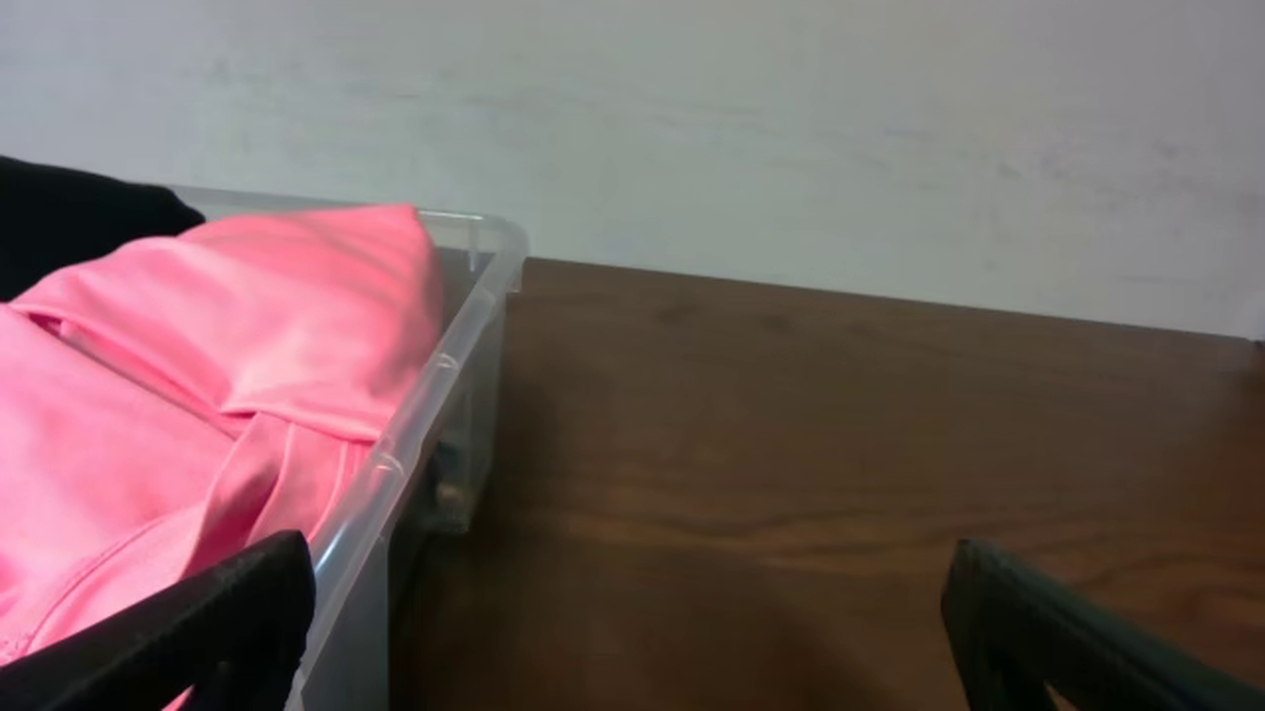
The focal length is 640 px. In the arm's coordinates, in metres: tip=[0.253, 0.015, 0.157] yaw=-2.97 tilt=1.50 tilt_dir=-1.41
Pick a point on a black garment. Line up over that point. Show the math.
Black garment: at (76, 214)
Going straight down, the gripper lands: below the picture
Gap right in the picture ≈ -0.208 m
Gap up in the picture ≈ 0.168 m
Picture right, in the arm's axes = (cos(yaw), sin(yaw)) = (cos(-2.97), sin(-2.97)) = (-0.985, -0.171)
Picture up, in the arm's axes = (-sin(yaw), cos(yaw)) = (0.171, -0.985)
Move = gap right * picture right + gap up * picture up = -0.208 * (-0.985, -0.171) + 0.168 * (0.171, -0.985) = (0.234, -0.130) m
Goal = tip + move = (0.253, 0.015) + (0.234, -0.130) = (0.487, -0.115) m
Length of the move = sqrt(0.234^2 + (-0.130)^2) = 0.268 m
Lined up to begin with (within 0.02 m)? 0.268 >= 0.02, so no
